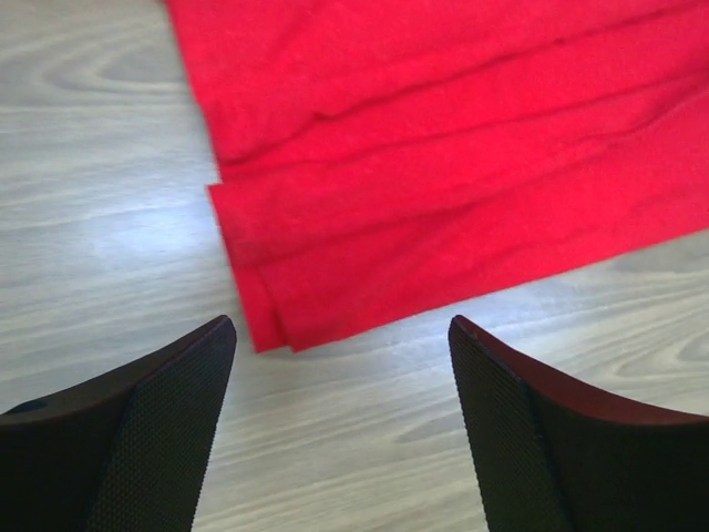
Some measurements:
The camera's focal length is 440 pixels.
Q1. Tell me the distance from the camera to the spot at pixel <246, 106>. (Unit: inches)
A1. 8.1

Q2. Please report the distance between the lens and the spot at pixel <472, 482>. (Unit: inches)
A2. 10.0

Q3. Judging from the image, how far is the spot at pixel <519, 72> from the spot at pixel <371, 325> in inches?
A3. 6.1

